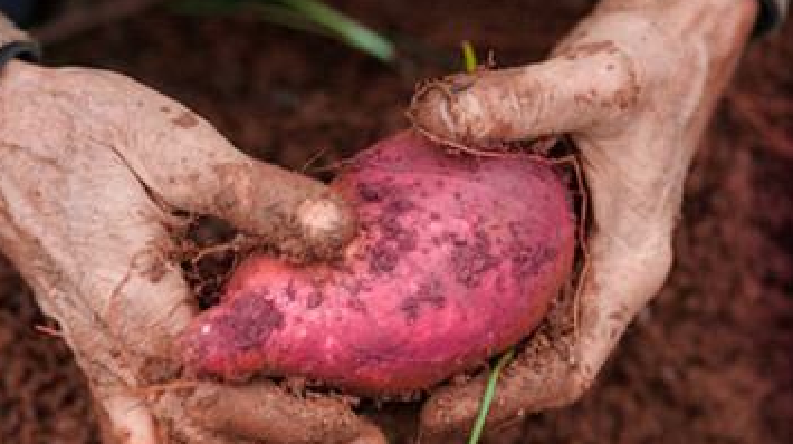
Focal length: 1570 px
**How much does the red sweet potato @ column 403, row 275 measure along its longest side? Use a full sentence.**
The overall length of the red sweet potato @ column 403, row 275 works out to 13.9 centimetres.

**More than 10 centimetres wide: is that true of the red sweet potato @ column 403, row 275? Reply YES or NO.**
NO

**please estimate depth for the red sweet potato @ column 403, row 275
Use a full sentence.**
From the look of it, the red sweet potato @ column 403, row 275 is 52.3 centimetres from the camera.

